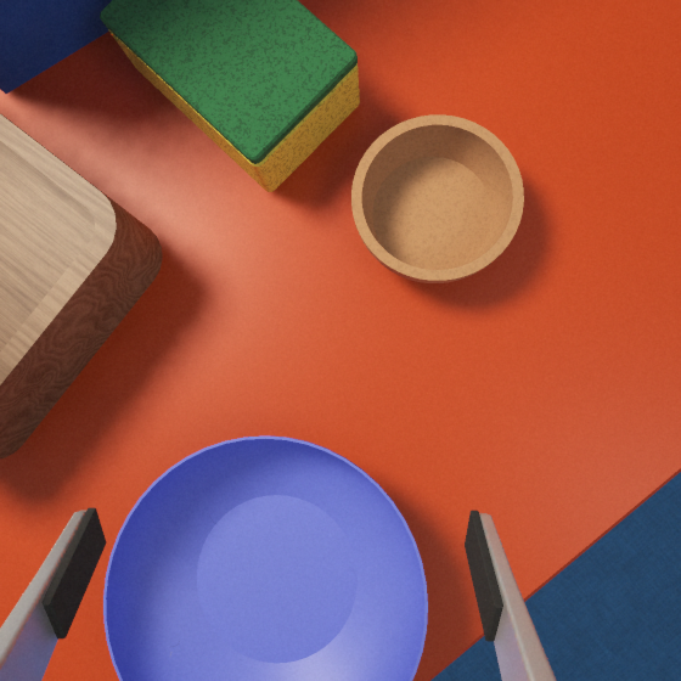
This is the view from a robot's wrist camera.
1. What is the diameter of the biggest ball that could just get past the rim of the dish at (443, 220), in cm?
6 cm
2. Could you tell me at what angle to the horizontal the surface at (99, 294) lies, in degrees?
90°
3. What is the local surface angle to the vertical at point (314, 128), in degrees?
0°
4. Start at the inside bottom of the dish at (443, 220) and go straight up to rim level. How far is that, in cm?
2 cm
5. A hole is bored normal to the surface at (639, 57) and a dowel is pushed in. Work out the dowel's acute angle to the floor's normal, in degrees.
0°
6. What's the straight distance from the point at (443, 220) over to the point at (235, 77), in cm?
11 cm
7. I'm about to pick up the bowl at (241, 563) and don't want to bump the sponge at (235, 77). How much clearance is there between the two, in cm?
11 cm
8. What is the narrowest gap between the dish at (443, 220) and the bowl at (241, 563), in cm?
8 cm
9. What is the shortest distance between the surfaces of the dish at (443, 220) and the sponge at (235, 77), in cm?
3 cm
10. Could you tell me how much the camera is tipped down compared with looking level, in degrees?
83°
